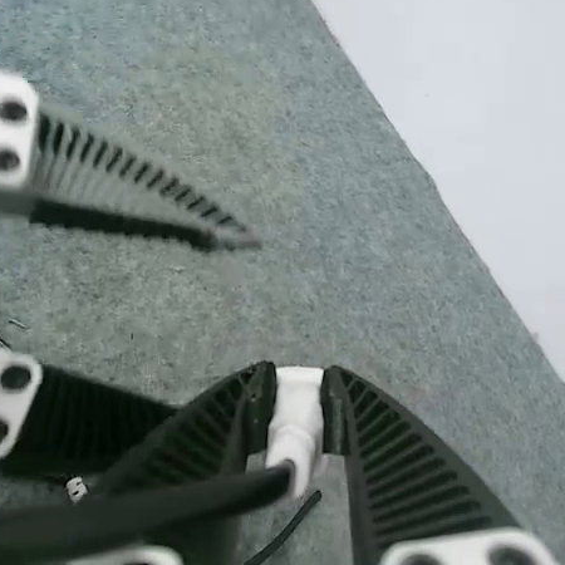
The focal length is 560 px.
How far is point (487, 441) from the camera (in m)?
0.41
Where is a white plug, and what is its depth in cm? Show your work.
Location: (295, 431)
Opposite edges: (268, 430), (323, 433)
Apparent span = sqrt((323 - 268)^2 + (433 - 430)^2) = 55 px
Physical span: about 1.1 cm
Depth = focal length * physical span / apparent span = 560 * 1.1 / 55 = 11.2 cm
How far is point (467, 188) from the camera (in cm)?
49.6
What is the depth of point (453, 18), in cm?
47.6
